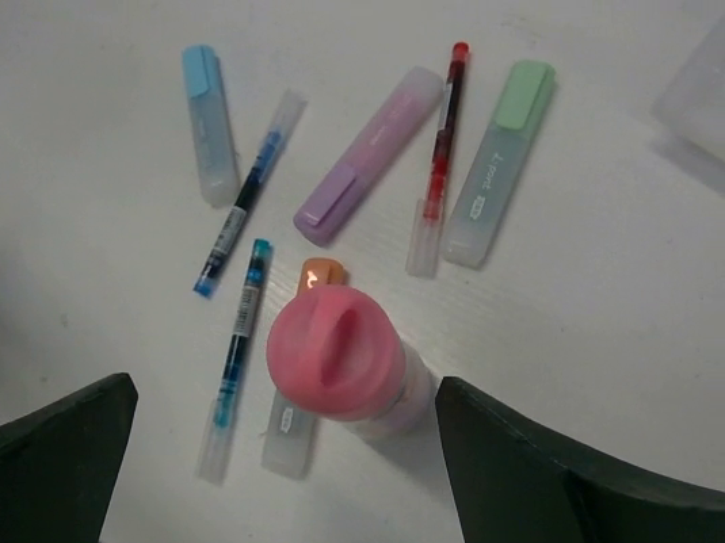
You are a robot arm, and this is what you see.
Operator: Planning a pinch grasp on the purple highlighter: how wide is it, in cm?
Robot: 2.3 cm
Operator: Need the purple highlighter's length. Use cm.
Robot: 12.1 cm
Operator: depth from camera for the red pen
Use cm.
Robot: 28.7 cm
